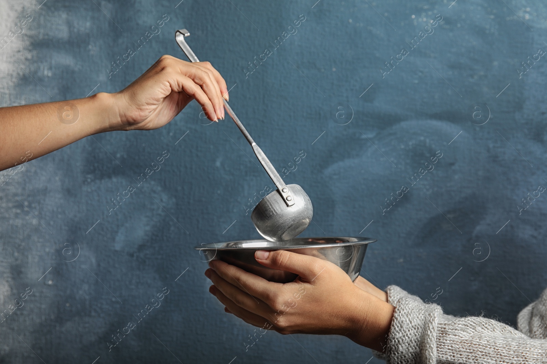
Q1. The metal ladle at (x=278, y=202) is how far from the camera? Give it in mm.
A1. 682 millimetres

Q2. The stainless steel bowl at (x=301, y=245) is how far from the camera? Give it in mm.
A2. 616 millimetres

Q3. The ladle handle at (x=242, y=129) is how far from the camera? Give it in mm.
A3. 703 millimetres

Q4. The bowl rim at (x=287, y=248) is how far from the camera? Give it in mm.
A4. 594 millimetres

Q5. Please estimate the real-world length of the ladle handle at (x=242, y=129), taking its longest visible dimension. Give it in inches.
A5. 9.3 inches

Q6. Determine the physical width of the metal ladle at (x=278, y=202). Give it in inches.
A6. 2.1 inches

